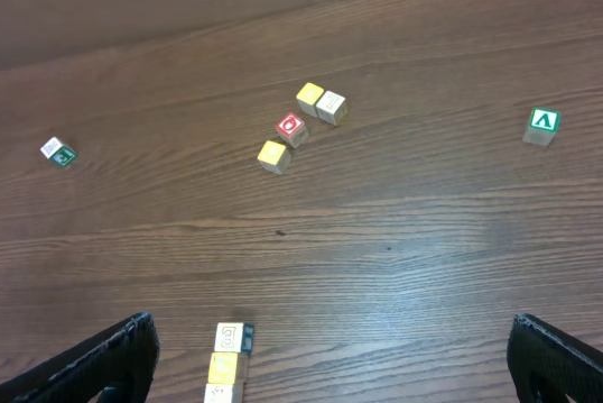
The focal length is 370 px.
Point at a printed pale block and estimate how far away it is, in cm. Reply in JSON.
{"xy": [332, 107], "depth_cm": 48.4}
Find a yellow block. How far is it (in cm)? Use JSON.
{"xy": [228, 363], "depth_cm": 38.0}
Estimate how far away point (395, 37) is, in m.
0.55
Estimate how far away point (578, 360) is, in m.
0.07
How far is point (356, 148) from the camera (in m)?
0.48
